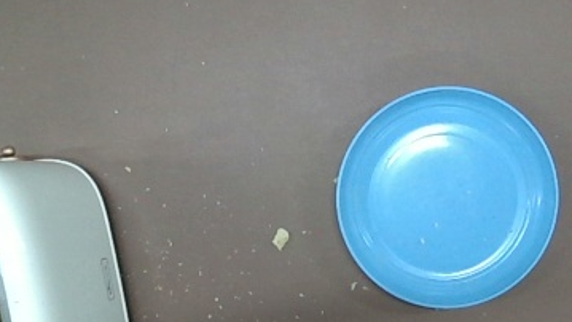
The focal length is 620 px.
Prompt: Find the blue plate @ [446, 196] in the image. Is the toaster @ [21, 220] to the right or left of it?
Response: left

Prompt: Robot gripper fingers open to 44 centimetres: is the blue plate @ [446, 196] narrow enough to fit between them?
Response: yes

